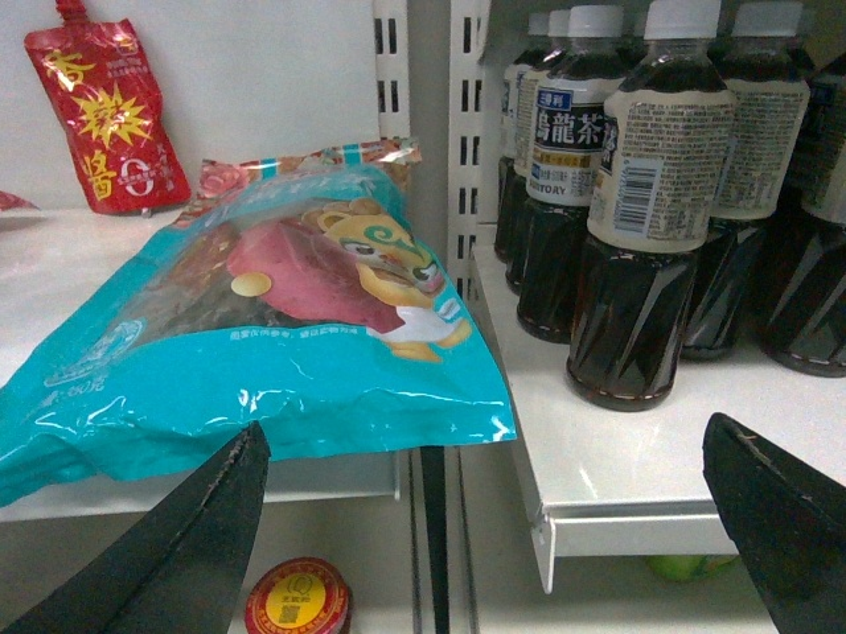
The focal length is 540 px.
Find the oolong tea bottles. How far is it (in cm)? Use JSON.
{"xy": [648, 213], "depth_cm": 25.8}
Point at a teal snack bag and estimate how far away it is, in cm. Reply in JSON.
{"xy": [253, 344], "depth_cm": 22.1}
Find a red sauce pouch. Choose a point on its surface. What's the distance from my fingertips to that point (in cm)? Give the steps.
Where the fingertips would meet: pixel (481, 451), depth ≈ 10.0 cm
Red sauce pouch: pixel (107, 119), depth ≈ 45.8 cm
Forward = object depth − fingertip depth = 45.8 − 10.0 = 35.8 cm
Right of the fingertips ≈ -29.1 cm
Down from the fingertips ≈ -20.6 cm
Distance = √(forward² + right² + down²) = √(35.8² + (-29.1)² + (-20.6)²) = 50.5 cm
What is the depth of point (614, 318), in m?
0.291
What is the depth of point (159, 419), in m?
0.197
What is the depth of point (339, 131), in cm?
49.7
